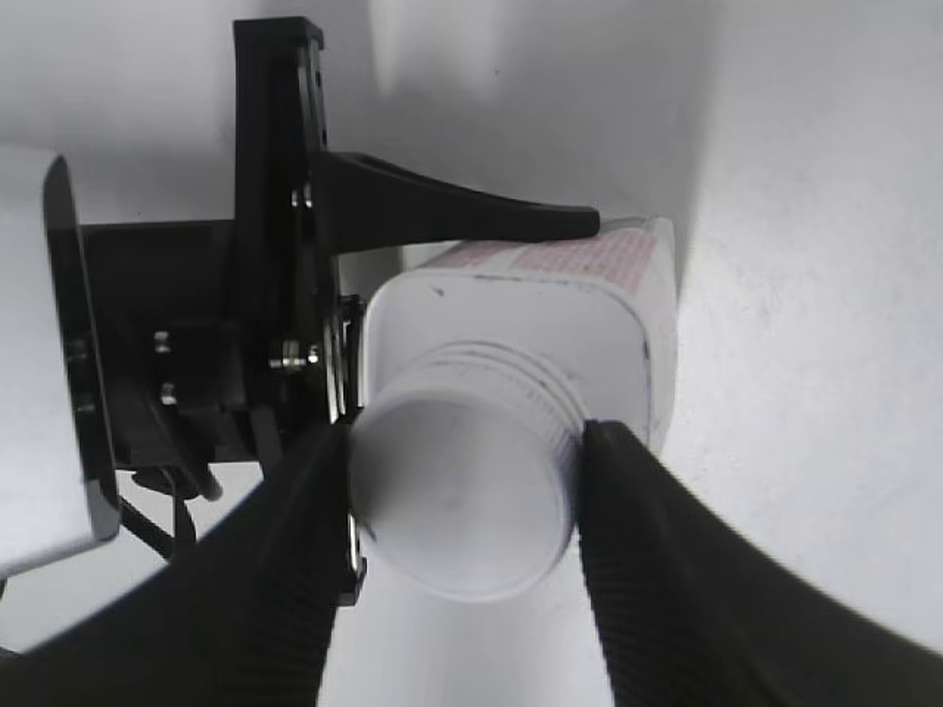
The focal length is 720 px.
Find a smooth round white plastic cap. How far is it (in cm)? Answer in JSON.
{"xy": [460, 503], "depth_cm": 11.8}
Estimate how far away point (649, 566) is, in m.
0.083
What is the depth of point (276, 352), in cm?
17.5
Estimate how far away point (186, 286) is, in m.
0.172
